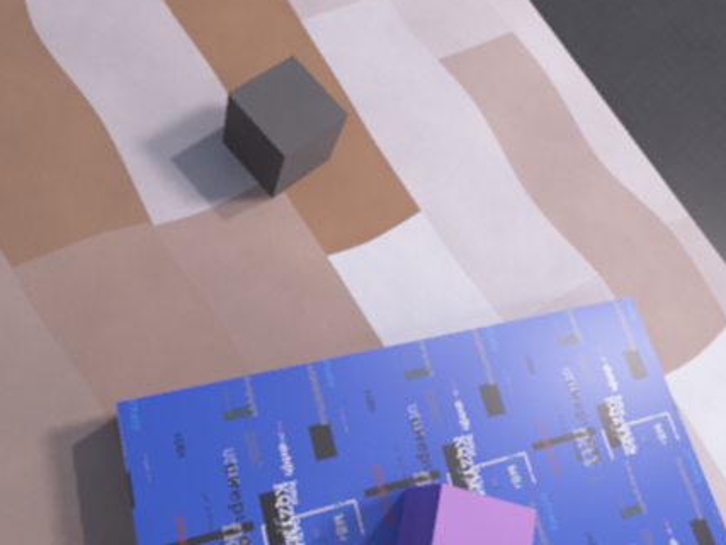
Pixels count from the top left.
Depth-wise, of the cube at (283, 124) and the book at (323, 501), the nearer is the book.
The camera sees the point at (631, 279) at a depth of 274 millimeters.
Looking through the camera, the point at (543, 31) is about 315 millimeters away.
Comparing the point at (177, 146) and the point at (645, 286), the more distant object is the point at (645, 286).
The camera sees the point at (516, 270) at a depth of 258 millimeters.
